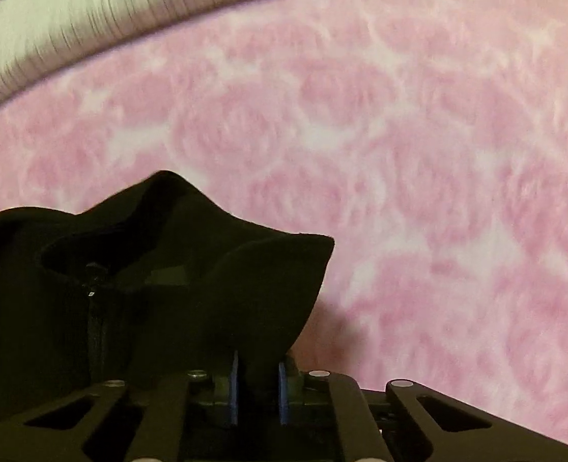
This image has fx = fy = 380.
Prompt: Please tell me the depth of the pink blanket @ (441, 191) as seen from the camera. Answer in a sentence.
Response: That's 266 mm.

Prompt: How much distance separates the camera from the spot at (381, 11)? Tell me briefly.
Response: Around 448 mm.

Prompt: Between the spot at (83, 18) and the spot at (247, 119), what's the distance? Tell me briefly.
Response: Best guess: 403 mm.

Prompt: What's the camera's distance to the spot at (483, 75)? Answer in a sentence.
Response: Its depth is about 344 mm.

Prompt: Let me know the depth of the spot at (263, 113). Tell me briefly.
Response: 345 mm or so.

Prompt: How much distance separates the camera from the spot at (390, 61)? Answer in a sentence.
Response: The spot at (390, 61) sits about 372 mm away.

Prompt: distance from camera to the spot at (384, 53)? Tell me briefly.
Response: Close to 382 mm.

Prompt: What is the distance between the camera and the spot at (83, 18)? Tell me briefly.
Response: Roughly 484 mm from the viewpoint.

